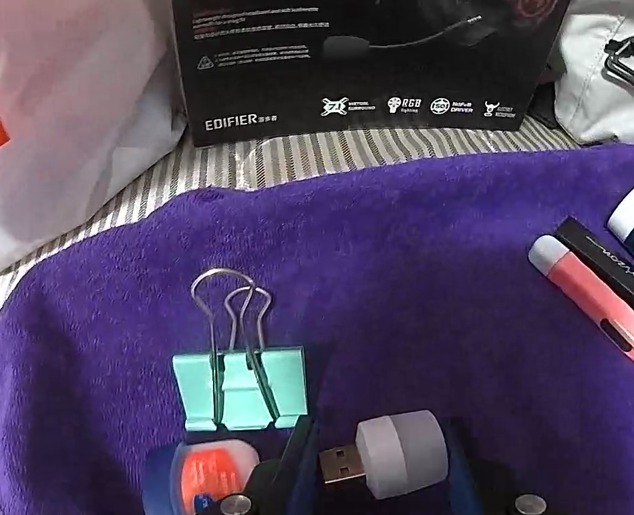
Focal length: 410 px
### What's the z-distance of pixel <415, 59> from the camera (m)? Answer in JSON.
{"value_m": 0.20}

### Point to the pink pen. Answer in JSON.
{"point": [600, 308]}

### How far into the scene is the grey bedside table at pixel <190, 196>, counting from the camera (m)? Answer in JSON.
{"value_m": null}

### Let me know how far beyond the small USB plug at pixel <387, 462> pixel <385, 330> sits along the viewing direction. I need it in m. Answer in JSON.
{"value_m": 0.05}

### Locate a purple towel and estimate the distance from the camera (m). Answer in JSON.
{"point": [419, 259], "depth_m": 0.16}

